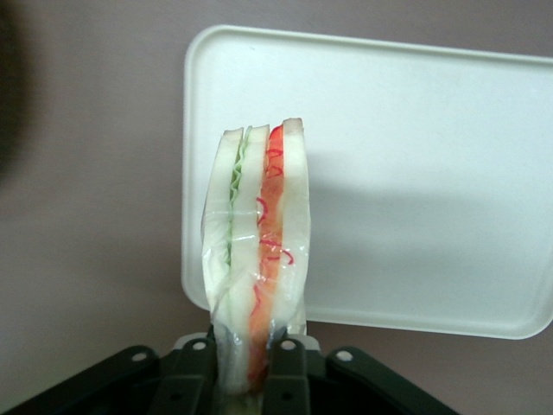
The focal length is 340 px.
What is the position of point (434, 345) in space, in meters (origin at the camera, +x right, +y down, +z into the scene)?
(0.169, 0.145, 0.363)

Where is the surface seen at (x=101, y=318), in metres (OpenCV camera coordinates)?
(-0.196, 0.118, 0.368)

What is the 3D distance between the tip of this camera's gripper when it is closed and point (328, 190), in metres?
0.182

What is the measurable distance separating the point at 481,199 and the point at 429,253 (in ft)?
0.232

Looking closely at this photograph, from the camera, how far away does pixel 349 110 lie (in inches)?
11.73

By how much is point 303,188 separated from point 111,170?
0.248 metres

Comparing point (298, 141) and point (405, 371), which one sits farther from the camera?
point (405, 371)

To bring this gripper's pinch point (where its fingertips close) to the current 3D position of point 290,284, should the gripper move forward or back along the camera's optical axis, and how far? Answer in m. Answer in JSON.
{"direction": "back", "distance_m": 0.033}

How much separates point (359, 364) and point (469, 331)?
1.036ft

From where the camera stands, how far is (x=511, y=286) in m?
0.341

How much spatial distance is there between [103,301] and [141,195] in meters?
0.130

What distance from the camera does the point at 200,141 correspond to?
30.9 cm

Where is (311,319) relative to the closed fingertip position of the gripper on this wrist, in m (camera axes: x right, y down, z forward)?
(0.047, 0.062, 0.194)

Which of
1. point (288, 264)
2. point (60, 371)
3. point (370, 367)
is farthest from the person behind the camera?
point (60, 371)

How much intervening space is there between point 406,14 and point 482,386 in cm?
39.6

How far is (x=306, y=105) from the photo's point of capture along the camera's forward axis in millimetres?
298

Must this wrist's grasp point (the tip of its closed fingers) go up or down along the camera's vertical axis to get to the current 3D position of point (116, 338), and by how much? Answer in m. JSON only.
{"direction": "down", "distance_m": 0.090}

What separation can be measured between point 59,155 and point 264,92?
0.204 m

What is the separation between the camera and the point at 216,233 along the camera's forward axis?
0.138m

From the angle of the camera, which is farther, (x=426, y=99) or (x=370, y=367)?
(x=426, y=99)

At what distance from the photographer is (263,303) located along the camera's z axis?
12.7cm

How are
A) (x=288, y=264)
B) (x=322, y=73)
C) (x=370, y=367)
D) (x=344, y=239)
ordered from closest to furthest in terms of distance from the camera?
(x=370, y=367) → (x=288, y=264) → (x=322, y=73) → (x=344, y=239)

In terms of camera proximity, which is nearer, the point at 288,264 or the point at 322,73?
the point at 288,264

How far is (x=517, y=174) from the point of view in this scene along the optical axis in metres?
0.309

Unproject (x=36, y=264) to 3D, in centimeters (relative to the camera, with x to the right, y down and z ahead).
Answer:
(-25.5, 5.5, 35.1)

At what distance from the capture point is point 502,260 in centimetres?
33.3

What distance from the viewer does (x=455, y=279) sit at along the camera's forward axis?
340 mm
